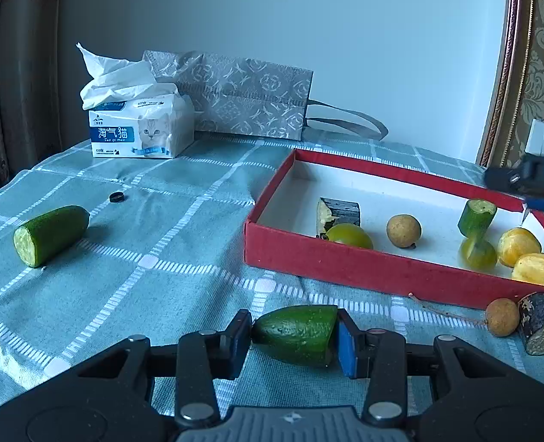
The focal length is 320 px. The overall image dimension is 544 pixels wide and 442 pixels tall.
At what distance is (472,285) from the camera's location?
0.589 feet

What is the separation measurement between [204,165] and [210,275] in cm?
21.1

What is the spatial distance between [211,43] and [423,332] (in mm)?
791

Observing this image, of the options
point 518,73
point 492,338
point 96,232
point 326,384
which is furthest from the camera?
point 518,73

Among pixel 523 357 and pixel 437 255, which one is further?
pixel 437 255

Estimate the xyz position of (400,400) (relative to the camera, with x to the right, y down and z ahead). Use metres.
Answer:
(0.028, 0.040, 0.059)

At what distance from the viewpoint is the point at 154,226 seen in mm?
257

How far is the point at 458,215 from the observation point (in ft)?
1.057

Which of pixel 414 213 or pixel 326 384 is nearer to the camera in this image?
pixel 326 384

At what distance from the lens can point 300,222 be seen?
10.98 inches

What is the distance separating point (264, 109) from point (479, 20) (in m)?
0.594

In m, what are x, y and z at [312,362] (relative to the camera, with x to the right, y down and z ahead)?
(0.017, 0.059, 0.125)

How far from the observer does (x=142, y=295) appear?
18.7 centimetres

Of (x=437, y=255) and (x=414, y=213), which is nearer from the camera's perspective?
(x=437, y=255)

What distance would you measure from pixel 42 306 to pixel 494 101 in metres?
0.821

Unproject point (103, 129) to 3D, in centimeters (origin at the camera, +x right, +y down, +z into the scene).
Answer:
(-22.7, -12.5, 37.7)

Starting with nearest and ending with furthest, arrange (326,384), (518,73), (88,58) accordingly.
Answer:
(326,384) < (88,58) < (518,73)

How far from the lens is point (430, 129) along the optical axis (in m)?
0.700

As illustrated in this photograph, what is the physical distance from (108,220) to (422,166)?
45.6cm

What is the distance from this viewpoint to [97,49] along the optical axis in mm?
757

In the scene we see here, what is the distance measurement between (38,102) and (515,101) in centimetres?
126.3

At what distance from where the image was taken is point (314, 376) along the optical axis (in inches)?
5.72

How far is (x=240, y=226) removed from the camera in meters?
0.263
